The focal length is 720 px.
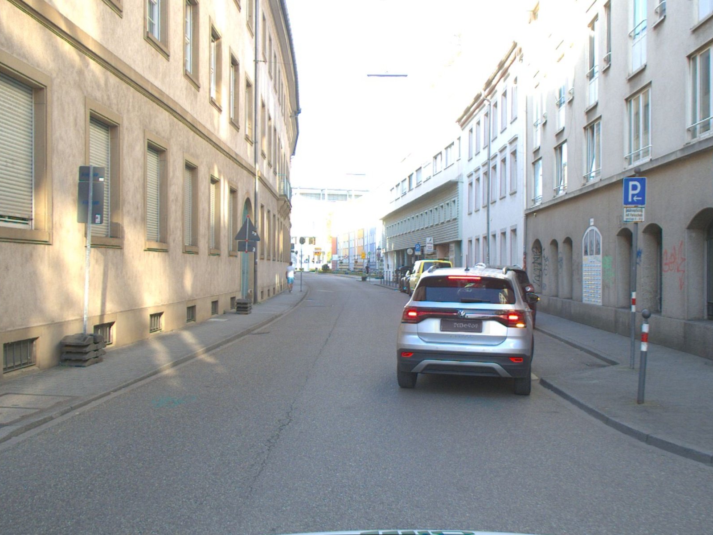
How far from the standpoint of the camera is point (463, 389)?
9.09 metres

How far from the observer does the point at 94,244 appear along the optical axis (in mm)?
12614

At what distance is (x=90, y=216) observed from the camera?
1156 cm

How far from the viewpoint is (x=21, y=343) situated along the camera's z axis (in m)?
10.3

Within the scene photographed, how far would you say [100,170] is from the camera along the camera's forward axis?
38.0 ft

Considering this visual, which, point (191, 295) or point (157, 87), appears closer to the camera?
point (157, 87)

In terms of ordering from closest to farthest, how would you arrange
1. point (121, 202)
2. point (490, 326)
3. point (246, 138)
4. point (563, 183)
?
point (490, 326), point (121, 202), point (563, 183), point (246, 138)

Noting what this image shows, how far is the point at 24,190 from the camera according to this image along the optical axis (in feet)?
34.8

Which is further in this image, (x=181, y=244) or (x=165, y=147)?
(x=181, y=244)

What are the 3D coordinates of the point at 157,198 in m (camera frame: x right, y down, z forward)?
(-4.51, -1.49, 16.48)

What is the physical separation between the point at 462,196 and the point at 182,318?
28.0m

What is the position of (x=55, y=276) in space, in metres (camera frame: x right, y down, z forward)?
(-4.47, 0.12, 10.86)

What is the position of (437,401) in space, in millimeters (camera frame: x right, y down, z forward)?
(936, 1480, 8317)

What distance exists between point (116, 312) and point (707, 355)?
10.6m

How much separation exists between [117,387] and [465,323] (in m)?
4.54

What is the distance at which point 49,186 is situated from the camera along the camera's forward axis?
35.8ft

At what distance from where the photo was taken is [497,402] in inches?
327

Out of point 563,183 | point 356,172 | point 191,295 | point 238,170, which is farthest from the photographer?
point 356,172

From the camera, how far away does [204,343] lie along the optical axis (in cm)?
1404

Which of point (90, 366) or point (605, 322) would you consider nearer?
point (90, 366)

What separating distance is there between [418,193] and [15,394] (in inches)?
2011

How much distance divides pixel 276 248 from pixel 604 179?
22541mm

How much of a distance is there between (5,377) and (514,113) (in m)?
24.7
